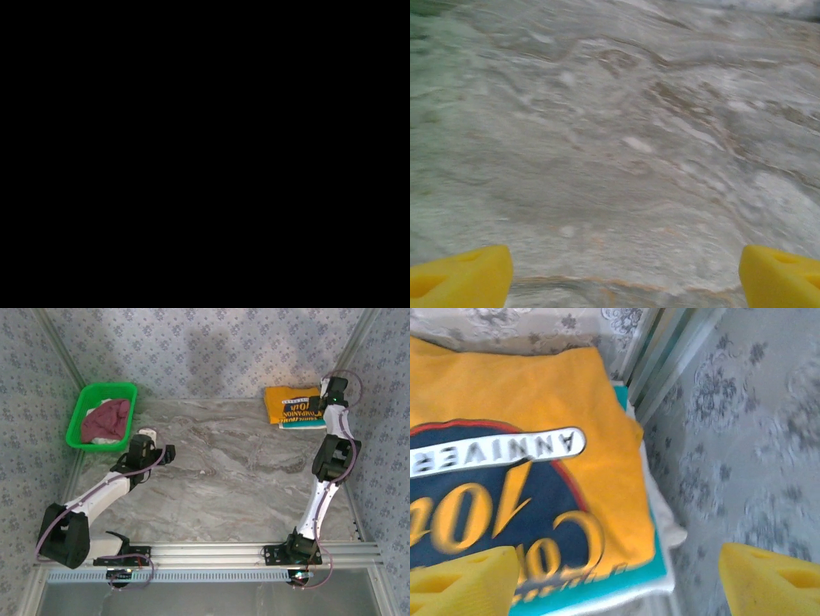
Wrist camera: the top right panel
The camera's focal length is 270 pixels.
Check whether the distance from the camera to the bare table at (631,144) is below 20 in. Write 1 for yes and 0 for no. 1
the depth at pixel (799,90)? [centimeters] 38.2 cm
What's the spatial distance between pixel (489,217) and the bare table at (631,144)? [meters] 0.149 m
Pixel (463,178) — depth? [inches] 9.3 in
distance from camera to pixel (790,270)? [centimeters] 7.0 cm
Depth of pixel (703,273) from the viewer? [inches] 9.2 in
